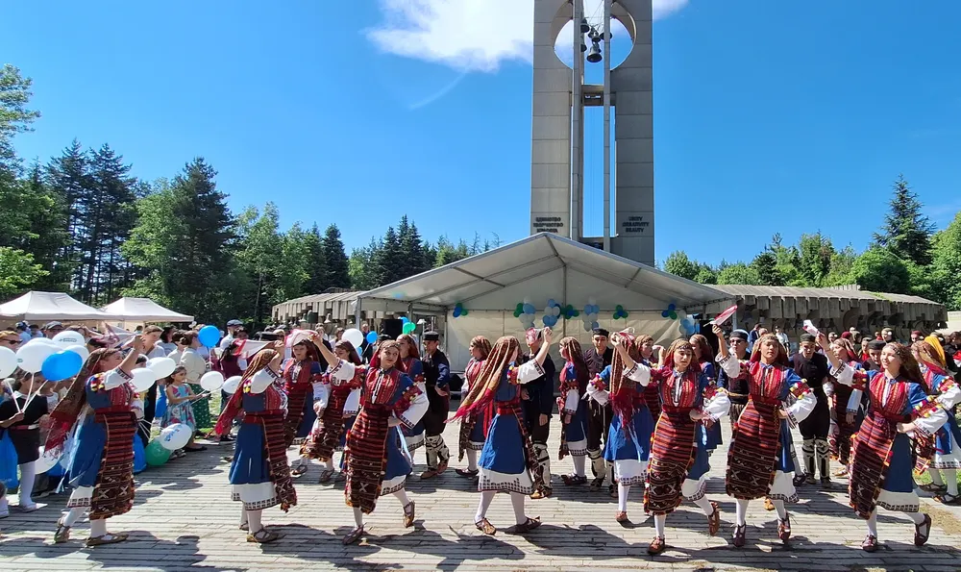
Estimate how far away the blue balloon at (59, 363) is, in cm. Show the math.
Endpoints: (41, 365), (82, 364)
True size ~ 37.3 cm
Apparent size = sqrt((82 - 41)**2 + (365 - 364)**2) = 41 px
Focal length ~ 520 px
Distance = focal length * true size / apparent size = 520 * 37.3 / 41 = 473.1 cm
